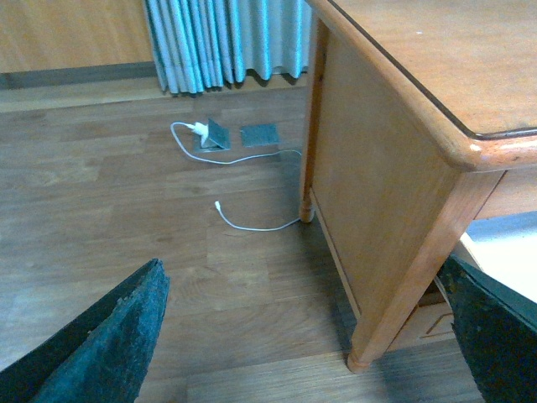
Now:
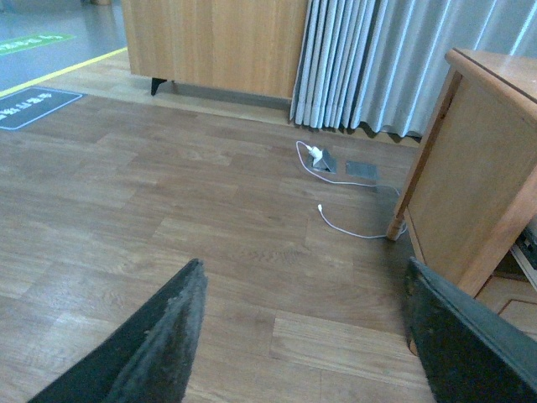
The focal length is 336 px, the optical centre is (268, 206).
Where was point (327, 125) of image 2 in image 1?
[209, 85]
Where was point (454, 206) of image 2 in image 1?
[356, 215]
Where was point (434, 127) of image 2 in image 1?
[314, 91]
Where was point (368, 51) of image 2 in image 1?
out of view
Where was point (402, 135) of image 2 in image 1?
[295, 75]
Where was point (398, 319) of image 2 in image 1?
[330, 331]
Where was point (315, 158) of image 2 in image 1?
[202, 135]
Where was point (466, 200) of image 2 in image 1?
[368, 213]
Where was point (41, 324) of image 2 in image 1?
out of view
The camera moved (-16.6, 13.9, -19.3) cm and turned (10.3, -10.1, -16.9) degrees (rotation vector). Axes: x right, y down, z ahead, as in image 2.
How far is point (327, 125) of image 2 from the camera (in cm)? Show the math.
Same point in image 1: (209, 85)
Lens distortion: small
Without the rotation = (209, 85) rotated by (-10.3, 10.1, 16.9) degrees = (296, 147)
Parallax in x = 296 − 327 = -31 px
Pixels from centre = 296 − 268 = 28 px
Depth = (focal length × move right − pixels from centre × move ahead) / parallax = (336 × (-16.6) − 28 × (-19.3)) / (-31) = (-5577.6 − (-540.4)) / (-31) = -5037.2 / (-31) = 162.5 cm
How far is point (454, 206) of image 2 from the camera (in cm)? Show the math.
Same point in image 1: (356, 215)
Lens distortion: small
Without the rotation = (356, 215) rotated by (-10.3, 10.1, 16.9) degrees = (409, 315)
Parallax in y = 315 − 206 = 109 px
Pixels from centre = 315 − 206 = 109 px
Depth = (focal length × move down − pixels from centre × move ahead) / parallax = (336 × 13.9 − 109 × (-19.3)) / 109 = (4670.4 − (-2103.7)) / 109 = 6774.1 / 109 = 62.1 cm
